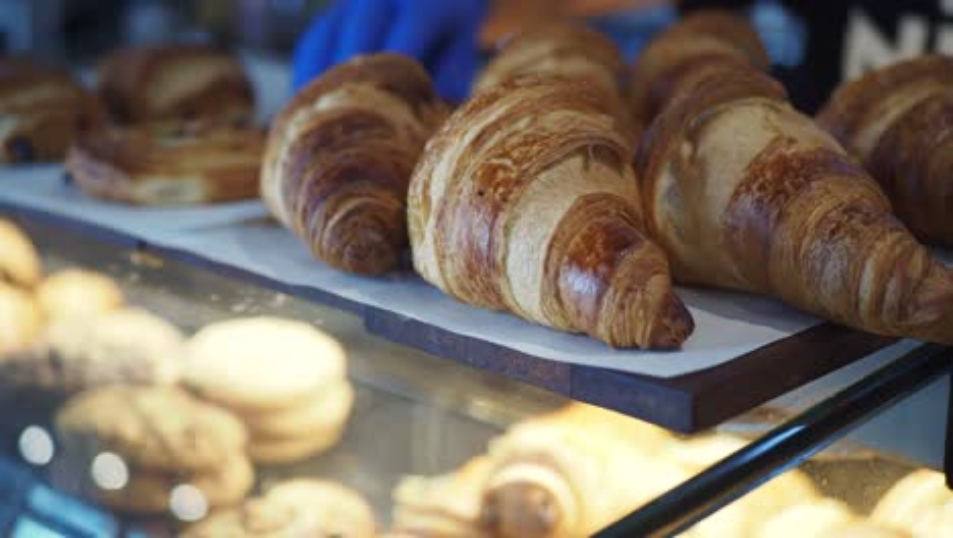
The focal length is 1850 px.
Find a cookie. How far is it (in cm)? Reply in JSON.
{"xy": [151, 428], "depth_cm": 76.6}
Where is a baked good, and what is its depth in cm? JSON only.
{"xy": [542, 217], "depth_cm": 75.3}
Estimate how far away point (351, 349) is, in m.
0.819
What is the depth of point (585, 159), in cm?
77.2
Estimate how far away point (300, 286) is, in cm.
85.6
